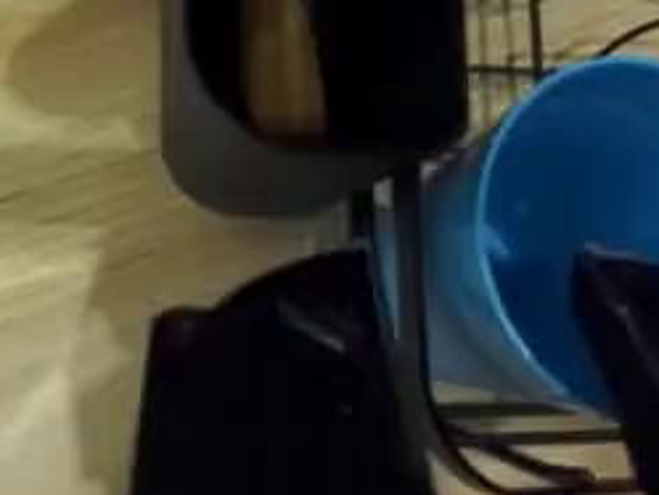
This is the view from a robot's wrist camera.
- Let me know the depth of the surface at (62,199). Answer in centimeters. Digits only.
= 28.2
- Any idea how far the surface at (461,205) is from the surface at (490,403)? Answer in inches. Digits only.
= 5.2
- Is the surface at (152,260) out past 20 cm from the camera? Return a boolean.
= True
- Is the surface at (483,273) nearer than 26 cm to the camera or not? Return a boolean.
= True
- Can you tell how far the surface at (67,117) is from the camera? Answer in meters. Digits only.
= 0.286
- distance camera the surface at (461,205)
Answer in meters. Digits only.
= 0.199
